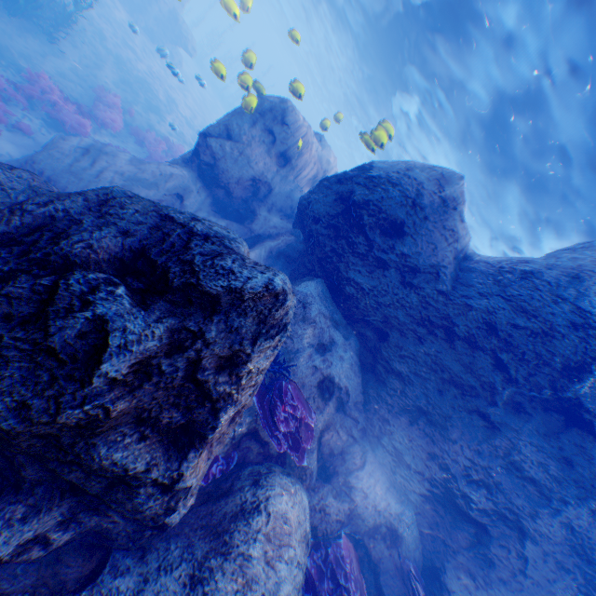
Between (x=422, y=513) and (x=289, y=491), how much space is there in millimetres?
3391

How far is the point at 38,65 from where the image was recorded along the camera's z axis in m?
12.2

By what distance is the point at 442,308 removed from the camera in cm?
602

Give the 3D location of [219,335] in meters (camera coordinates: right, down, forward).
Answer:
(-0.64, 0.31, 2.43)

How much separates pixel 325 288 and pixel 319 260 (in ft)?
2.45

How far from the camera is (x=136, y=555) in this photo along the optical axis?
10.5 ft

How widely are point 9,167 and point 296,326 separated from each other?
16.3 ft

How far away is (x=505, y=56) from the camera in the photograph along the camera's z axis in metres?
9.37

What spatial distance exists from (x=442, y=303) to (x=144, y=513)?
5.74 meters

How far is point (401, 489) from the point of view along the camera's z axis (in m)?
6.04

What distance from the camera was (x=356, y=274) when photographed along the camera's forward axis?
654cm

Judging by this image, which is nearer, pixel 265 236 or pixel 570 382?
pixel 570 382

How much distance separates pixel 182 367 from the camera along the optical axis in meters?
2.34

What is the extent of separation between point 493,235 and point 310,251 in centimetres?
1438

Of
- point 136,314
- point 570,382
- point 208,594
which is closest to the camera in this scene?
point 136,314

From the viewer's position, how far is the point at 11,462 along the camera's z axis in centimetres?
256

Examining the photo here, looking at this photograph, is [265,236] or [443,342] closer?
[443,342]

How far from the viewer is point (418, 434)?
6301mm

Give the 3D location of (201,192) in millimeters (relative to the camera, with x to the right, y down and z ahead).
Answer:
(-2997, -3286, 9266)

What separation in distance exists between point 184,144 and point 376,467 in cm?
2023

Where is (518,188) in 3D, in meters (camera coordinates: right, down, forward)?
(9.17, -4.56, 12.41)

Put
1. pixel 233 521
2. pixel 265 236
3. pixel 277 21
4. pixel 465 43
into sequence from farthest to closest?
pixel 277 21, pixel 465 43, pixel 265 236, pixel 233 521

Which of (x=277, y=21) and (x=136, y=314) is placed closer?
(x=136, y=314)
